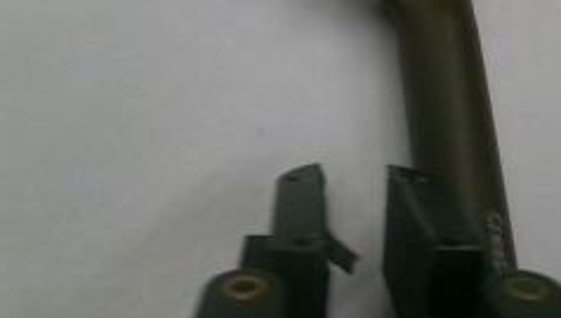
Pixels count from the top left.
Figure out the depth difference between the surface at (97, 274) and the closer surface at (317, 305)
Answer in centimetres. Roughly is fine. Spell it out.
Three centimetres

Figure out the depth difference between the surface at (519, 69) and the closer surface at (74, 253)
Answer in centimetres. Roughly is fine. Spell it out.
Two centimetres

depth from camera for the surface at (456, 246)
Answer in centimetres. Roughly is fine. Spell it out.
Seven centimetres

